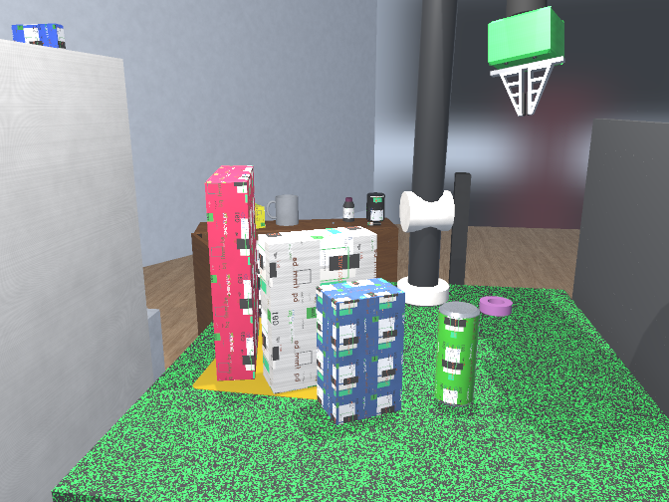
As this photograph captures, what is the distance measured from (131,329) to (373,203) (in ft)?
3.754

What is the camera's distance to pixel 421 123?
1.012 metres

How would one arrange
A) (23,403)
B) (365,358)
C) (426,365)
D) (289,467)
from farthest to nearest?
(23,403) → (426,365) → (365,358) → (289,467)

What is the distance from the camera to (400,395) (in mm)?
712

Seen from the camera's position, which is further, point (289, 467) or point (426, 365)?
point (426, 365)

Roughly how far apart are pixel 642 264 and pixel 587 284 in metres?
0.263

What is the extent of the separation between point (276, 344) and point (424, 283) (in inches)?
17.62

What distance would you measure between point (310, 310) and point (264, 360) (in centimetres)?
11.6

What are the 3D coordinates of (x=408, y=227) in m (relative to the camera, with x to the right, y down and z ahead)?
(0.145, -0.046, 1.060)

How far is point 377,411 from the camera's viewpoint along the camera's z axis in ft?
2.307

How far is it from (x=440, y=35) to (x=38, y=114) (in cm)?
72.6

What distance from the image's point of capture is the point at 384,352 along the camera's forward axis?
0.685 metres

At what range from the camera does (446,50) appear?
964 millimetres

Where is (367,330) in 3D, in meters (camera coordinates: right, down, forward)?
(0.041, 0.098, 0.667)

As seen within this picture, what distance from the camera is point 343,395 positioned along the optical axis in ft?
2.218

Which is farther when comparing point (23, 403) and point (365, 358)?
point (23, 403)

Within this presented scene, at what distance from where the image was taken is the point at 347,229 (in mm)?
782

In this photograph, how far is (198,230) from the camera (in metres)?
2.039

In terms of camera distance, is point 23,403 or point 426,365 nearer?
point 426,365

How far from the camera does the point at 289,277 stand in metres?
0.722

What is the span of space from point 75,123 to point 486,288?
0.924m

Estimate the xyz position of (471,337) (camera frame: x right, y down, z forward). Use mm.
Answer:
(177, 111, 700)

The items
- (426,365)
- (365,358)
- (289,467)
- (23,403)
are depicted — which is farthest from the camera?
(23,403)
